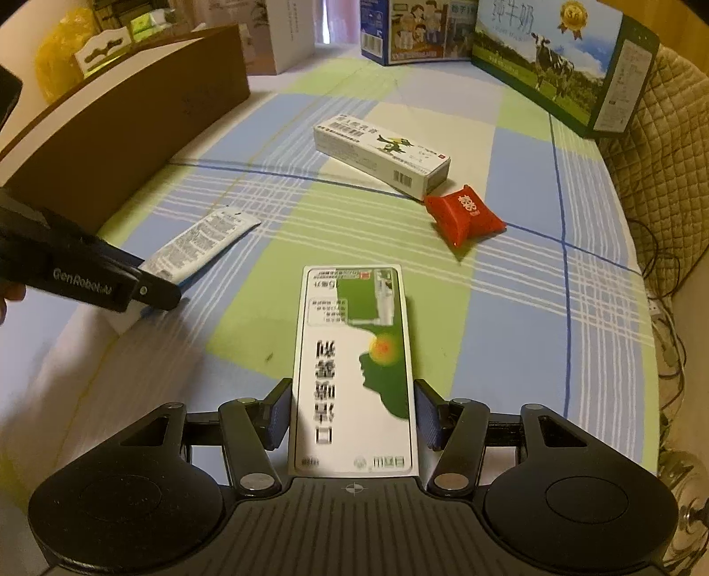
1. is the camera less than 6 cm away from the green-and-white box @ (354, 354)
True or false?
False.
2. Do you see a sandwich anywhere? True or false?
False.
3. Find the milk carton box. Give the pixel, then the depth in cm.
(554, 67), 30.3 cm
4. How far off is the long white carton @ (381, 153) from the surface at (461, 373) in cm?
18.2
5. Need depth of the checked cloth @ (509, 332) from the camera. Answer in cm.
19.4
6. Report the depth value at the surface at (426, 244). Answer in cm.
23.4
